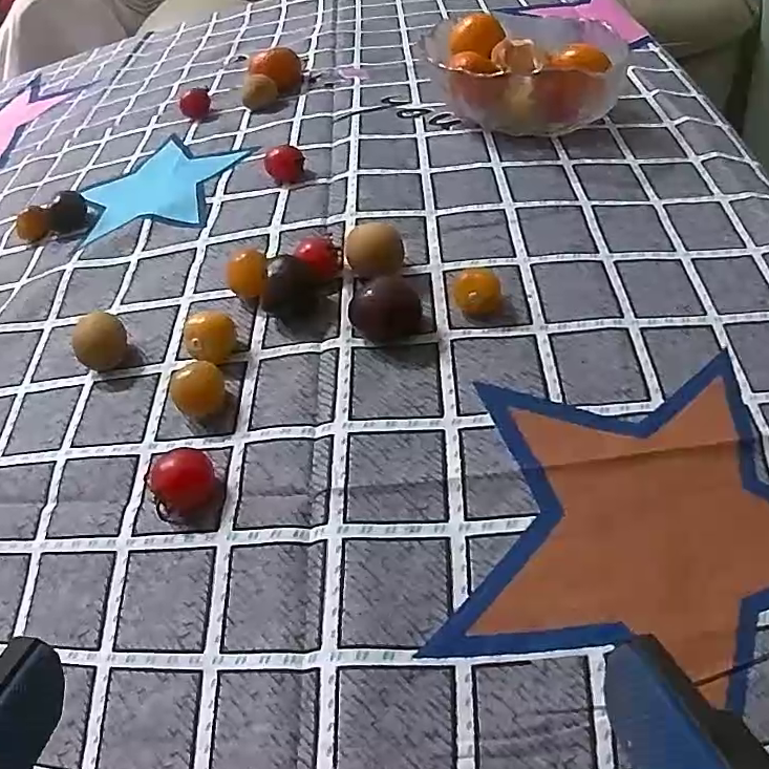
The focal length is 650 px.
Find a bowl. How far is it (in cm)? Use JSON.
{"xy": [548, 100], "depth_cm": 29.5}
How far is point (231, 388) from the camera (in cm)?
25.7
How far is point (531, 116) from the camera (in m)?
0.308
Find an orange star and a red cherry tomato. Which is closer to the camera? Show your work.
Orange star: pixel (659, 531), depth ≈ 18.9 cm
Red cherry tomato: pixel (180, 478), depth ≈ 21.8 cm
Comparison: 18.9 < 21.8
Closer: orange star
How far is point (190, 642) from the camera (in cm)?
19.9
